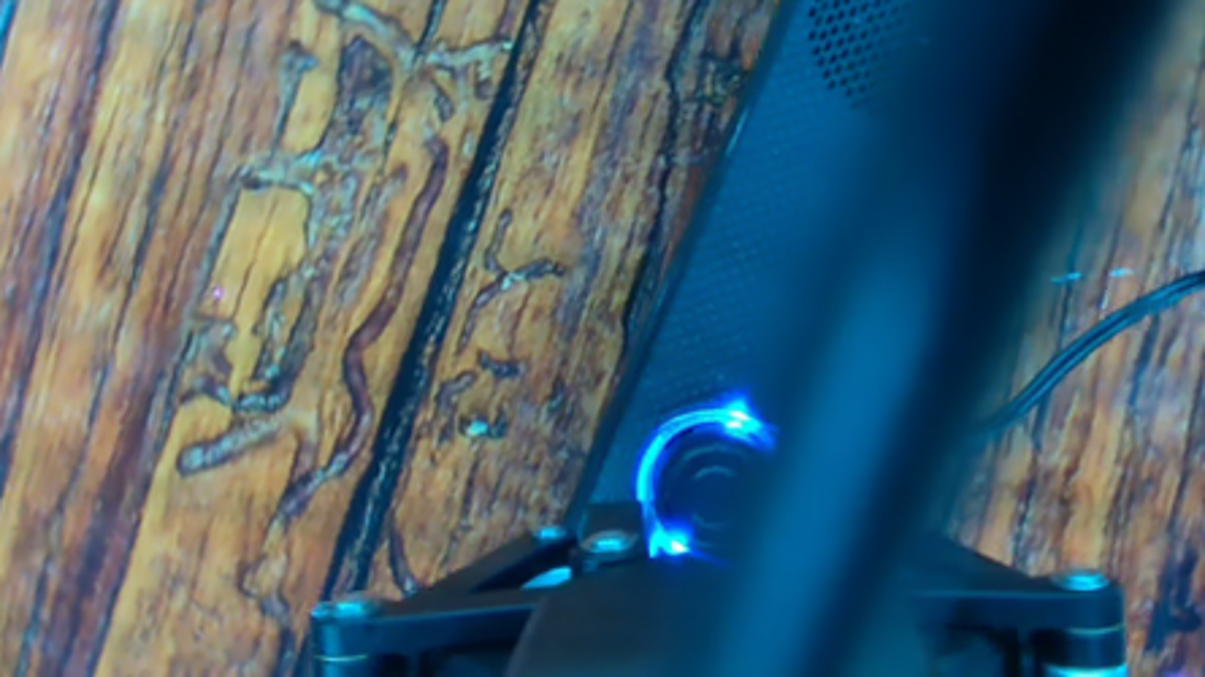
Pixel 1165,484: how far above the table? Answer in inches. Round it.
0 in
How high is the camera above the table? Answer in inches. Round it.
13 in
